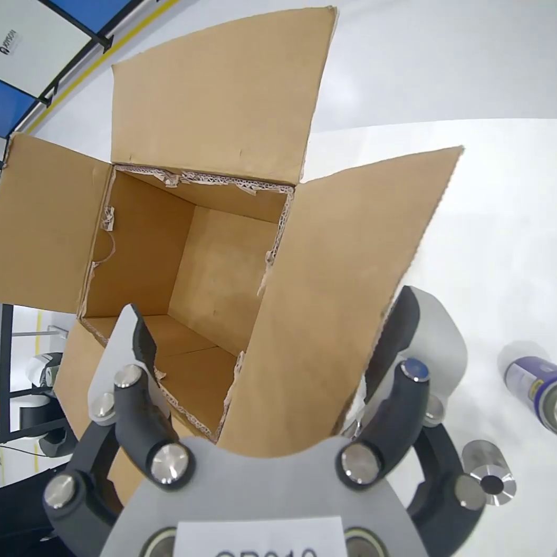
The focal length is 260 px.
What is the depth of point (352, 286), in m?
0.133
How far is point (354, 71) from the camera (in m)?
0.982
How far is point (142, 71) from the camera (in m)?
0.298
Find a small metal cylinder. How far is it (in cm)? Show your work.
Pixel: (482, 459)
Endpoints: (469, 442), (509, 500)
Apparent span = √((509 − 469)² + (500 − 442)²) = 70 px
True span ≈ 5.7 cm
Depth = focal length × true span ÷ apparent span = 260 × 5.7 ÷ 70 = 21.2 cm
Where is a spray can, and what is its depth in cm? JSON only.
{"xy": [546, 387], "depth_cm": 16.7}
